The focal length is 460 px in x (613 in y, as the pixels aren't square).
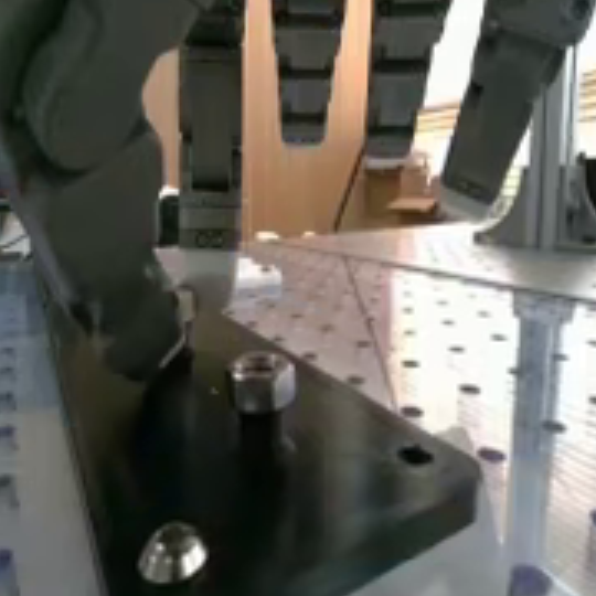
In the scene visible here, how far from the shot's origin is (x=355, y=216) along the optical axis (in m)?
3.511

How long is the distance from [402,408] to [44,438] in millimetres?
95

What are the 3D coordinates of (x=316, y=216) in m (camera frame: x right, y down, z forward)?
(0.129, -0.441, 3.284)

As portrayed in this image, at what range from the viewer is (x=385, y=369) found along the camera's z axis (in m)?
0.156

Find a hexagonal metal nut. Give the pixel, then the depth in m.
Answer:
(259, 382), 0.085 m

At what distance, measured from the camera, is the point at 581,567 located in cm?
7.5

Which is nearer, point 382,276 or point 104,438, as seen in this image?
point 104,438

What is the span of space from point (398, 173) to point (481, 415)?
3331mm

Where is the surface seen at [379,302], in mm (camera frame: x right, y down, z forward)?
(43, 2, 243)

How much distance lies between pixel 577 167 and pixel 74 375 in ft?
1.480

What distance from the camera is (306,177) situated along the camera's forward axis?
3201 mm

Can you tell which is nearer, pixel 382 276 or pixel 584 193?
pixel 382 276

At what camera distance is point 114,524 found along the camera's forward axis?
2.87 inches

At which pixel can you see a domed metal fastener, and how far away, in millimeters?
(173,554), 63 millimeters

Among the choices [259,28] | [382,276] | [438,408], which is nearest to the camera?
[438,408]

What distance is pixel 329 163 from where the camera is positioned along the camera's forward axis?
330.7 cm

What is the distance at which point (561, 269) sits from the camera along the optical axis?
1.099ft

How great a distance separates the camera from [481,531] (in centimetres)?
8.3

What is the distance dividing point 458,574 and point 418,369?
3.34 inches
